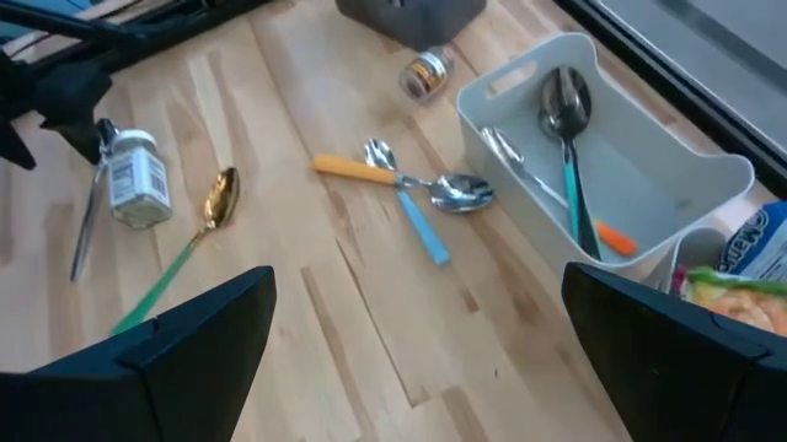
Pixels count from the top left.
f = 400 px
### Two claims: the spoon at (225,192) is to the left of the small jar at (424,75), or the spoon at (225,192) is to the right of the small jar at (424,75), from the camera's view. Which direction appears in the true claim: right or left?
left

### Would a coin placed midway between the spoon at (225,192) and the small jar at (424,75) be on the right of the small jar at (424,75) in the photo?
no

### Which side edge of the image is the white tray at (654,184) close to, left or right?
right

